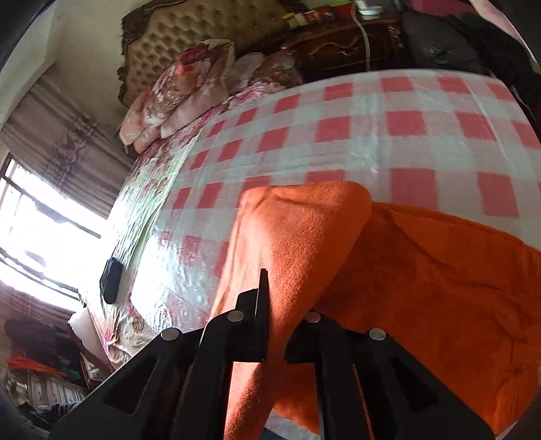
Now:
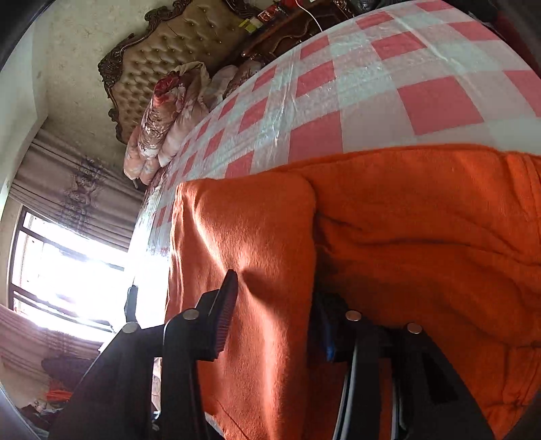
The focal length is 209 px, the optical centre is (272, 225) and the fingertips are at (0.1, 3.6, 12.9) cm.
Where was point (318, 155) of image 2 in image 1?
[427, 208]
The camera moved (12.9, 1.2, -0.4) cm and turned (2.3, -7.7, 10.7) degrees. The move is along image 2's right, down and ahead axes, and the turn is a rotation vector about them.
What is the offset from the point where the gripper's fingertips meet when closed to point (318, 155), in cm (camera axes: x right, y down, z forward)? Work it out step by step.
Same point in image 1: (427, 208)
Lens distortion: too large to triangulate
Depth by eye ≈ 15.7 cm
Right of the camera ≈ 3.6 cm
Down from the camera ≈ -5.5 cm
Offset = (right, down, depth) - fingertips = (3.6, -5.5, 15.7) - (0.1, 3.6, 12.9) = (3.5, -9.1, 2.8) cm
Between the fingers? no
